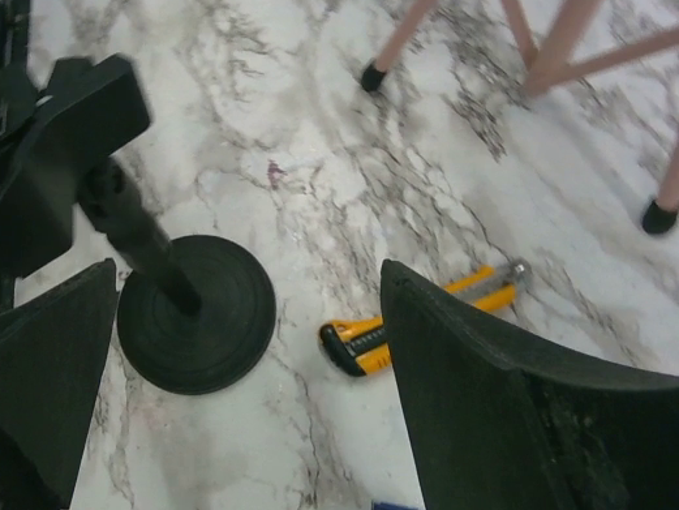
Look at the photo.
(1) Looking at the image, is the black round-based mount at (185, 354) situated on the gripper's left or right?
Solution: Left.
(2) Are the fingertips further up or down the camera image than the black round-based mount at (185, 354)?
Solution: Up.
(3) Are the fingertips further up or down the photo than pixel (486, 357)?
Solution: Up.
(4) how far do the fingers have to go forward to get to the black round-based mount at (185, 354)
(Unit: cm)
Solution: About 6.0 centimetres.
